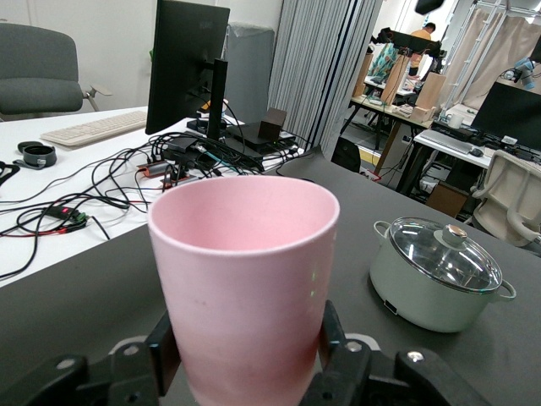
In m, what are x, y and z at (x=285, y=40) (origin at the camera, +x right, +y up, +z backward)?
(0.090, 1.244, -2.436)

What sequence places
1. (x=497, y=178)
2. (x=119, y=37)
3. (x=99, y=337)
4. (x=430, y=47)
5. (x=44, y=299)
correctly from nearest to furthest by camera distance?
(x=99, y=337) < (x=44, y=299) < (x=497, y=178) < (x=119, y=37) < (x=430, y=47)

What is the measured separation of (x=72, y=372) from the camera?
4.01 inches

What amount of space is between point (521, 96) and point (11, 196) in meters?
2.641

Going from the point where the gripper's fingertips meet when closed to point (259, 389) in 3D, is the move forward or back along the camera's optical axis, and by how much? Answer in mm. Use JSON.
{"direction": "back", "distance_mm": 53}

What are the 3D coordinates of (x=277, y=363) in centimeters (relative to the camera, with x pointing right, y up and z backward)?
(0.1, -5.1, -10.7)

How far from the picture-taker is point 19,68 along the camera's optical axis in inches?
66.57

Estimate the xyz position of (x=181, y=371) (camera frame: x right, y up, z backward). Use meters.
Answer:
(-0.140, -0.251, -0.494)

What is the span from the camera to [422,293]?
0.634 m

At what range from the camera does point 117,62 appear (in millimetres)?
2265

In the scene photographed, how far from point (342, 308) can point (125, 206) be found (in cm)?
56.5

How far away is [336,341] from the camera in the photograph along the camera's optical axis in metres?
0.122

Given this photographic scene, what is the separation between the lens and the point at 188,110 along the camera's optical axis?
3.368 feet

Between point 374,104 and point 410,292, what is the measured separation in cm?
221.6

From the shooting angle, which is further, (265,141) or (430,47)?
(430,47)

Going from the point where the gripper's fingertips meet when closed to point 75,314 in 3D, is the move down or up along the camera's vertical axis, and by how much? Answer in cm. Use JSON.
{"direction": "down", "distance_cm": 11.5}

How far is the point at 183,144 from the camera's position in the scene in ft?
3.506

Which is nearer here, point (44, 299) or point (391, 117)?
point (44, 299)

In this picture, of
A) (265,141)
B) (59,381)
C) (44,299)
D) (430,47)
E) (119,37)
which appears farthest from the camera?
(430,47)

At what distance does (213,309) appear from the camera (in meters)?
0.095

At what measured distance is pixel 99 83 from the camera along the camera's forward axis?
87.50 inches

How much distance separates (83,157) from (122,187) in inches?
8.04

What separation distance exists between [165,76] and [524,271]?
45.73 inches

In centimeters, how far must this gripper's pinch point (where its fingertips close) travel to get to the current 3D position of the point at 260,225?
5.6

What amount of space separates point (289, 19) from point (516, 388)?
8.086 feet

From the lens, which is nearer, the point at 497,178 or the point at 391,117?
the point at 497,178

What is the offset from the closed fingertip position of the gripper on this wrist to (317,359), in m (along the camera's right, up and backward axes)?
(0.051, -0.077, -0.134)
